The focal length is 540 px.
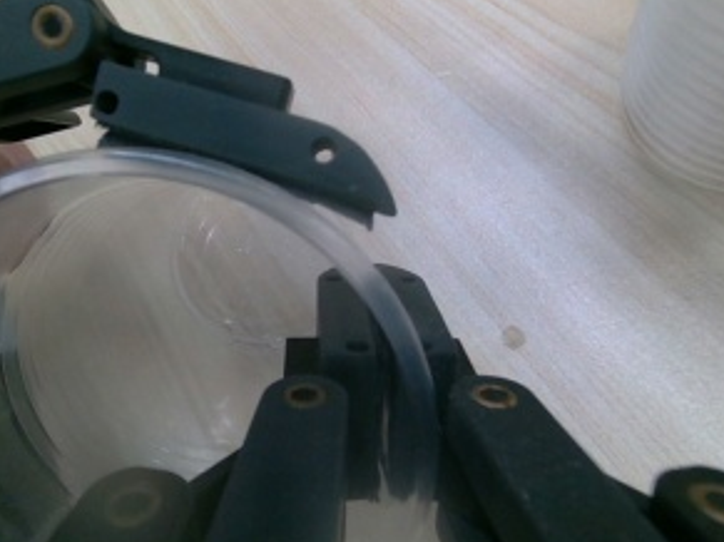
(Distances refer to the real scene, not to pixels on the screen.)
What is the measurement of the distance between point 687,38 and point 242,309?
0.13m

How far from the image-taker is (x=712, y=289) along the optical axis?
145 mm

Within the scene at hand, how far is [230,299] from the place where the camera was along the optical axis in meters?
0.17

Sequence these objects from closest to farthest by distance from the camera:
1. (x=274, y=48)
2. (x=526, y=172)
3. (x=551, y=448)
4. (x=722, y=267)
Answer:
(x=551, y=448)
(x=722, y=267)
(x=526, y=172)
(x=274, y=48)

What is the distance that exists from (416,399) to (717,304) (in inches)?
4.10

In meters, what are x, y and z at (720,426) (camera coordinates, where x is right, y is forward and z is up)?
(0.085, 0.136, -0.037)

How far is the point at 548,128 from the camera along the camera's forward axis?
0.564ft

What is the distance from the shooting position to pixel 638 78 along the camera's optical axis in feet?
0.49

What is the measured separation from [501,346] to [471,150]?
64 millimetres

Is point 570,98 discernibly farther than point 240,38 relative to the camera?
No

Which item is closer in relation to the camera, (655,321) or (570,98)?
(655,321)

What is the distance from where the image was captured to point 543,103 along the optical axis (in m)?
0.17

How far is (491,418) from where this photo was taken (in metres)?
0.07

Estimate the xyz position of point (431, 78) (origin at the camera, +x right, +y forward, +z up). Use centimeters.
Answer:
(2.3, 19.0, 6.7)

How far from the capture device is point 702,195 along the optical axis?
153 mm

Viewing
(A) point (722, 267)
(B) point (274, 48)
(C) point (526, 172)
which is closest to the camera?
(A) point (722, 267)

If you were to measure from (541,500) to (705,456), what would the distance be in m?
0.10

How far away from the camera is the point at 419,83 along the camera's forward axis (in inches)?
7.52

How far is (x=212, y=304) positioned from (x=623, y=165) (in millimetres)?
130

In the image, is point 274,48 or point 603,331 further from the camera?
point 274,48

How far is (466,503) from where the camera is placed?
2.86 inches

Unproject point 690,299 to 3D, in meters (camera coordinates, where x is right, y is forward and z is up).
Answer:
(0.084, 0.146, -0.007)
